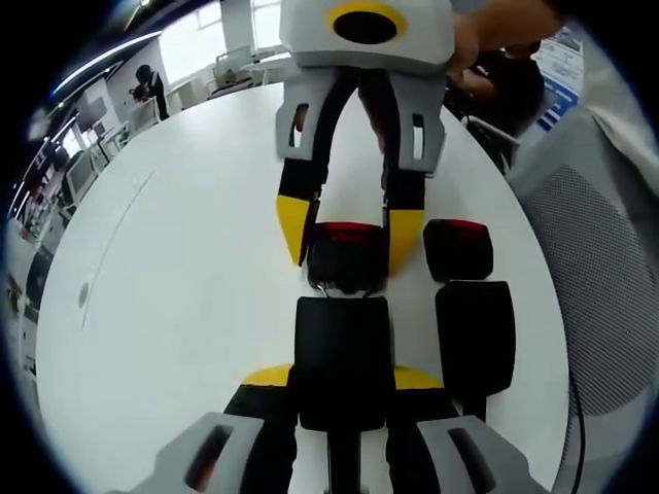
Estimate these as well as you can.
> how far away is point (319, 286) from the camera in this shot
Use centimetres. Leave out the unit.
14.0
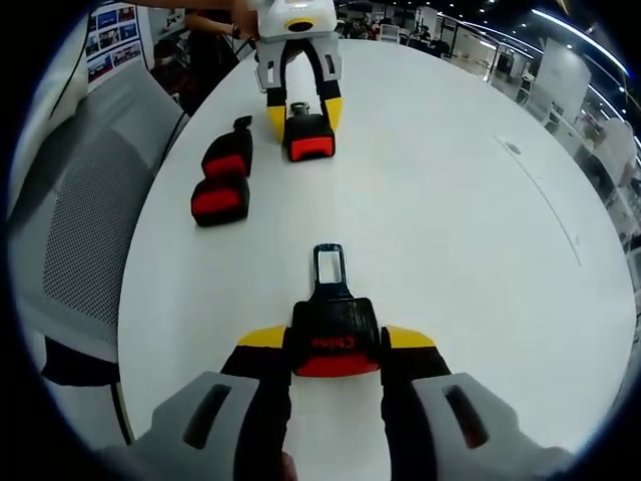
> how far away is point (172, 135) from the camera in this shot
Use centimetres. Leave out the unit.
27.4
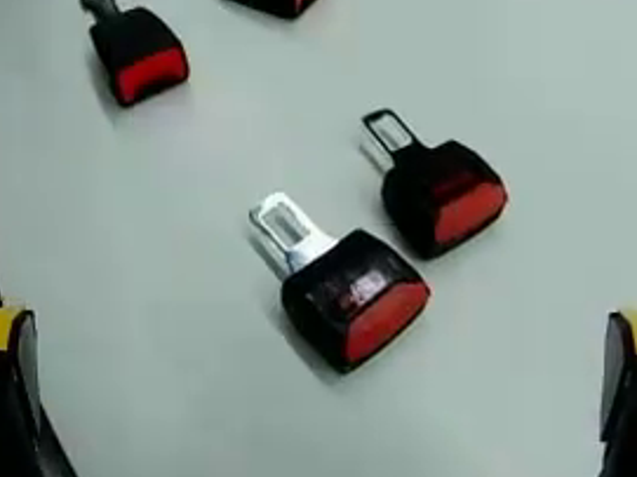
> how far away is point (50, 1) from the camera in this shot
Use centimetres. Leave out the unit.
35.5
